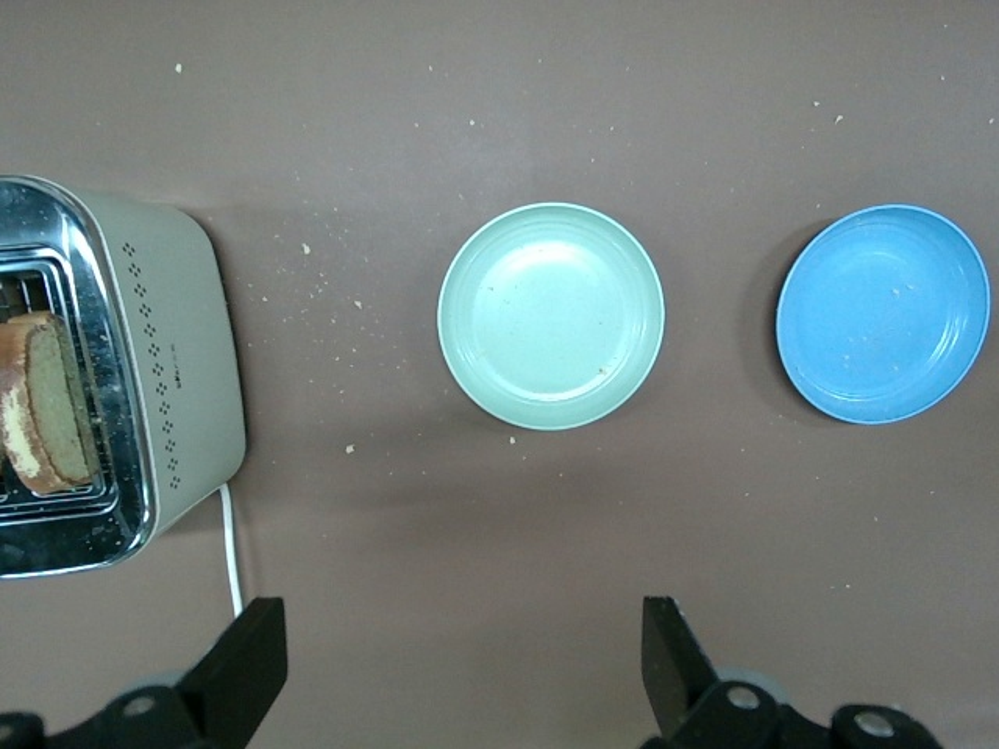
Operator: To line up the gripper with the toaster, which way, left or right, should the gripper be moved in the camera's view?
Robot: left
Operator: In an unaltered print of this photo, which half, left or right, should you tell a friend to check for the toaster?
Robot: left
